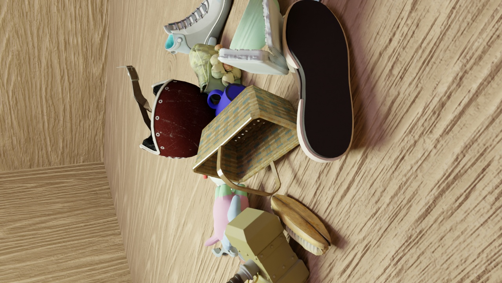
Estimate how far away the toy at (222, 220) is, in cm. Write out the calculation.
Edge pixels: (224, 183), (212, 245)
Real size across the view ≈ 16.4 cm
Size in the image = √((224 - 212)² + (245 - 183)²) = 63 px
Focal length ≈ 360 px
Distance from the camera = focal length × real size / size in the image = 360 × 16.4 / 63 = 93.7 cm
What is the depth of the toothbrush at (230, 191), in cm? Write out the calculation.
Edge pixels: (215, 195), (247, 194)
Real size across the view ≈ 9.5 cm
Size in the image = √((247 - 215)² + (195 - 194)²) = 32 px
Distance from the camera = focal length × real size / size in the image = 360 × 9.5 / 32 = 106.9 cm
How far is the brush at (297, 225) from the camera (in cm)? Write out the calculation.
Edge pixels: (270, 197), (328, 248)
Real size across the view ≈ 16.0 cm
Size in the image = √((328 - 270)² + (248 - 197)²) = 77 px
Distance from the camera = focal length × real size / size in the image = 360 × 16.0 / 77 = 74.8 cm
